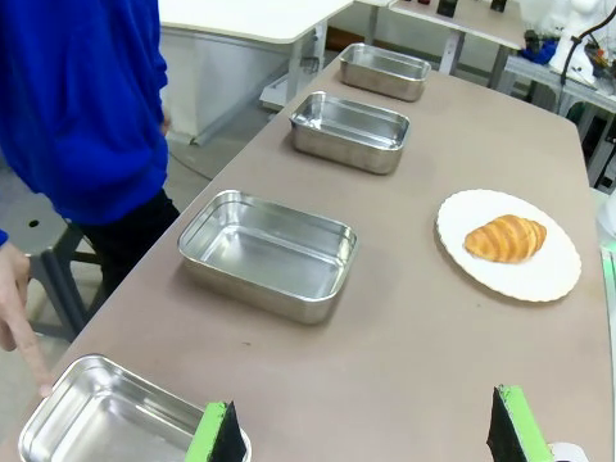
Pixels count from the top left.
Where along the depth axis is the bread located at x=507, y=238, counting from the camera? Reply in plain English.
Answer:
It's roughly 589 mm from the lens.
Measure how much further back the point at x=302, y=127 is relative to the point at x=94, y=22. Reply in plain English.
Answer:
Around 170 mm deeper.
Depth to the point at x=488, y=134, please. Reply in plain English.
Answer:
It's about 873 mm away.
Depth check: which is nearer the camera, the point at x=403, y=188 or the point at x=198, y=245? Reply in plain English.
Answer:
The point at x=198, y=245 is nearer the lens.
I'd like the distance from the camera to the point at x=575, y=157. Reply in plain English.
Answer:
The camera is 870 mm from the point at x=575, y=157.
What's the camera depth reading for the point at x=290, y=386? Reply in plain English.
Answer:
440 mm or so.
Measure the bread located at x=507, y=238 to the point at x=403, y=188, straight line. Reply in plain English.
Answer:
183 mm or so.
